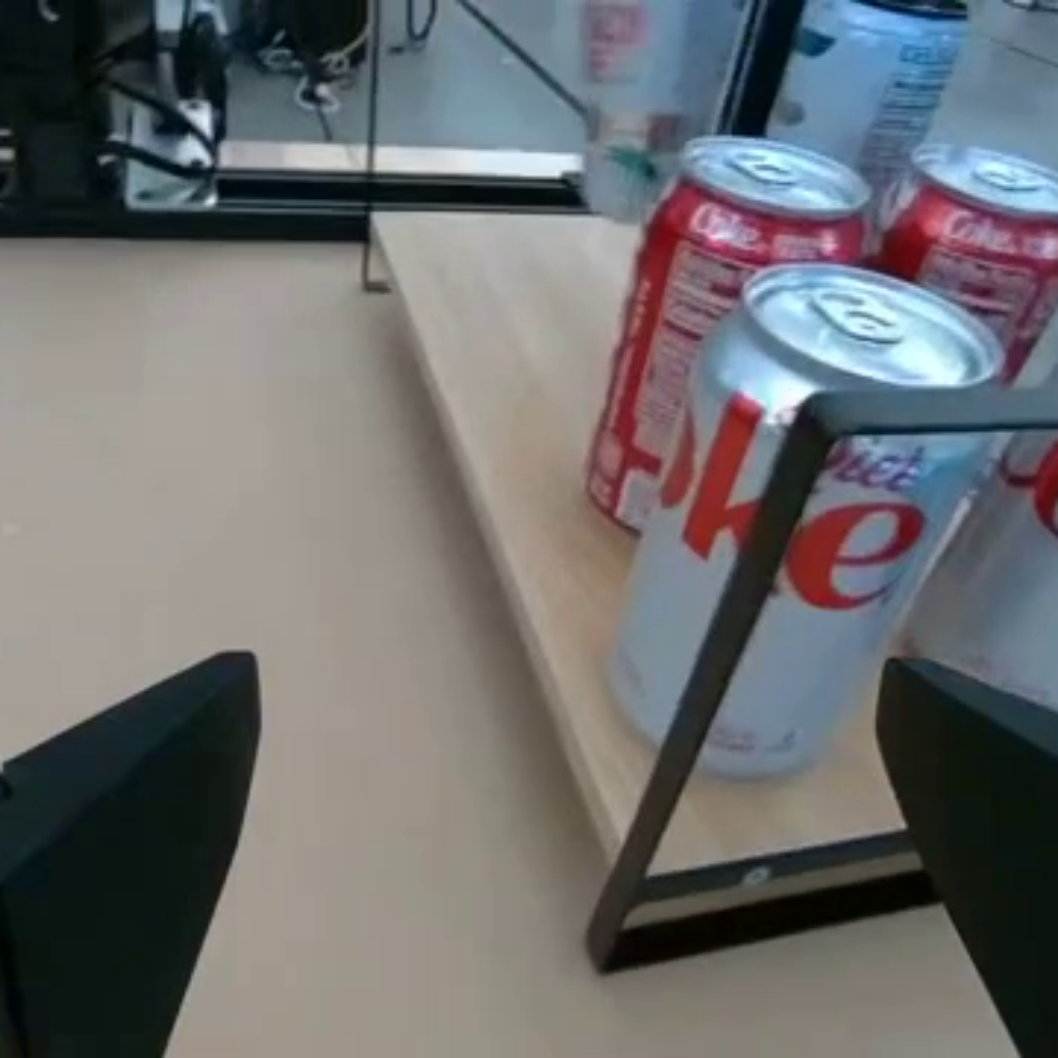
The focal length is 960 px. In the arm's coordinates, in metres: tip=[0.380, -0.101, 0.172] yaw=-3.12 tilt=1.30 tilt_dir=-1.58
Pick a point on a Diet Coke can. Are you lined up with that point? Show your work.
Diet Coke can: at (850, 603)
Spot straight below the gripper: below the picture
Gap right in the picture ≈ 0.076 m
Gap up in the picture ≈ 0.084 m
Picture right, in the arm's axes = (cos(yaw), sin(yaw)) = (cos(-3.12), sin(-3.12)) = (-1.000, -0.022)
Picture up, in the arm's axes = (-sin(yaw), cos(yaw)) = (0.022, -1.000)
Move = gap right × picture right + gap up × picture up = 0.076 × (-1.000, -0.022) + 0.084 × (0.022, -1.000) = (-0.074, -0.086) m
Goal = tip + move = (0.380, -0.101) + (-0.074, -0.086) = (0.306, -0.187) m
Length of the move = √((-0.074)² + (-0.086)²) = 0.113 m
Lined up (within 0.02 m)? 0.113 ≥ 0.02, so no
